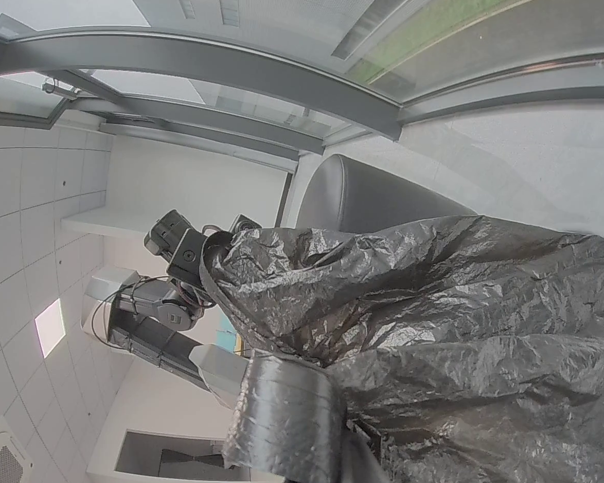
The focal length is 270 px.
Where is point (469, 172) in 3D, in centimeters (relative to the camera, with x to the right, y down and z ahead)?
(50.4, -23.0, 73.0)

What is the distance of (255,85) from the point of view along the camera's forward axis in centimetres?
106.3

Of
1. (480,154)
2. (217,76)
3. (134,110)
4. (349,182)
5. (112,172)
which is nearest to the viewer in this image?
(349,182)

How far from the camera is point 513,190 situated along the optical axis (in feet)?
1.828

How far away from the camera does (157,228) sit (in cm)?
31.1

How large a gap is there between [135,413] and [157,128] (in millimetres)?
5198

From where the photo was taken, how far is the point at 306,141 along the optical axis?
8.711 feet

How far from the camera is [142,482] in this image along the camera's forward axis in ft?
10.007

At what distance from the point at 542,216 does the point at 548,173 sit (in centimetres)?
10.5

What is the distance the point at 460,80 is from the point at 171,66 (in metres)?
1.079

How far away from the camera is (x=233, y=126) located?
2.547 metres

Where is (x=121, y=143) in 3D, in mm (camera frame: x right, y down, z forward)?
(-2651, -1513, 3547)

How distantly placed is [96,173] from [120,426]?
4614 mm

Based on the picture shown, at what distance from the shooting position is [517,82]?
53.2cm

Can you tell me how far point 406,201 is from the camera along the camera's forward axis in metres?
0.515

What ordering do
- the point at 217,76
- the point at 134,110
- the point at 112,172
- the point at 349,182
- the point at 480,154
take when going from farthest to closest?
the point at 112,172 > the point at 134,110 > the point at 217,76 > the point at 480,154 > the point at 349,182

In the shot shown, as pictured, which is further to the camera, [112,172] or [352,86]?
[112,172]

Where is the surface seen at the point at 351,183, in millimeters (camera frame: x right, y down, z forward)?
(87, -105, 477)

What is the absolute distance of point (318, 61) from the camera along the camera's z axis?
1.005 metres

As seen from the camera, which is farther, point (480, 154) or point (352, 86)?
point (352, 86)

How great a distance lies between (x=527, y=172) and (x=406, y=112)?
701 millimetres

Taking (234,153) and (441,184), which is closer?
(441,184)

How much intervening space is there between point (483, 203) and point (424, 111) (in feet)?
1.684
